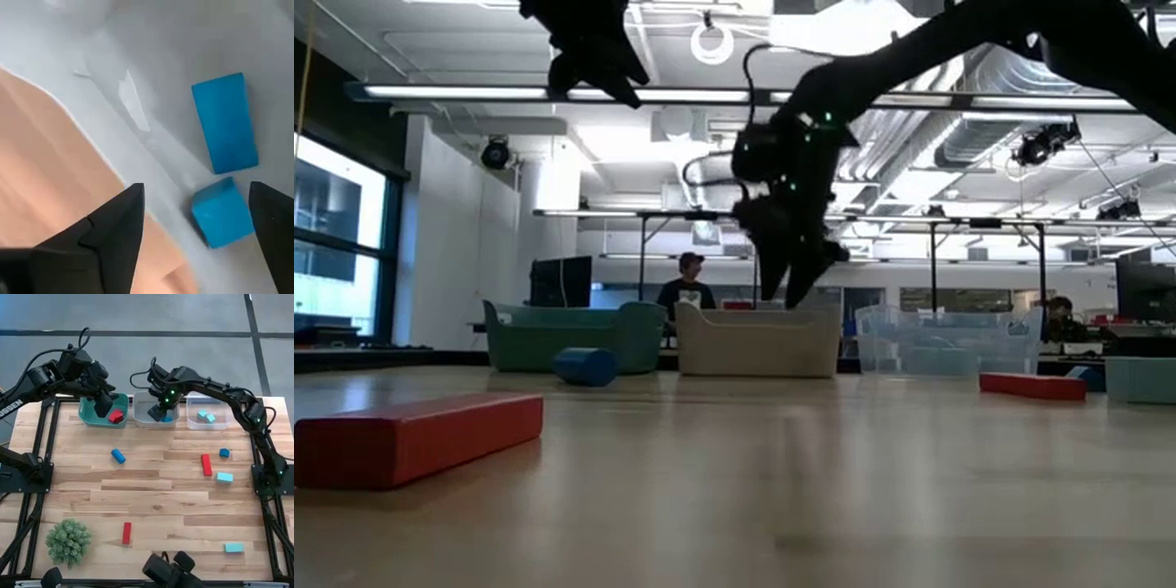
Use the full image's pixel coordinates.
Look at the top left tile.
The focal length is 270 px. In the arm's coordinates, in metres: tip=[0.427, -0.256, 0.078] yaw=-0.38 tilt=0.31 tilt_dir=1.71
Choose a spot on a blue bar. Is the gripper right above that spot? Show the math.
Blue bar: pixel (225, 122)
Where the gripper would land: (207, 164)
Offset right in the picture ≈ 0.011 m
Offset up in the picture ≈ 0.028 m
Picture right, in the arm's axes = (cos(yaw), sin(yaw)) = (cos(-0.38), sin(-0.38)) = (0.929, -0.371)
Picture up, in the arm's axes = (-sin(yaw), cos(yaw)) = (0.371, 0.929)
Move = offset right · picture right + offset up · picture up = 0.011 · (0.929, -0.371) + 0.028 · (0.371, 0.929) = (0.021, 0.022) m
New position = tip + move = (0.427, -0.256) + (0.021, 0.022) = (0.448, -0.234) m
Distance to move = √(0.021² + 0.022²) = 0.030 m
Lined up (within 0.02 m)? 0.030 ≥ 0.02, so no
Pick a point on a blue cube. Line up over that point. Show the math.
Blue cube: pixel (221, 215)
Where the gripper would land: (207, 164)
Offset right in the picture ≈ 0.010 m
Offset up in the picture ≈ -0.026 m
Picture right, in the arm's axes = (cos(yaw), sin(yaw)) = (cos(-0.38), sin(-0.38)) = (0.929, -0.371)
Picture up, in the arm's axes = (-sin(yaw), cos(yaw)) = (0.371, 0.929)
Move = offset right · picture right + offset up · picture up = 0.010 · (0.929, -0.371) + (-0.026) · (0.371, 0.929) = (0.000, -0.028) m
New position = tip + move = (0.427, -0.256) + (0.000, -0.028) = (0.427, -0.284) m
Distance to move = √(0.000² + (-0.028)²) = 0.028 m
Lined up before moving (within 0.02 m)? 0.028 ≥ 0.02, so no
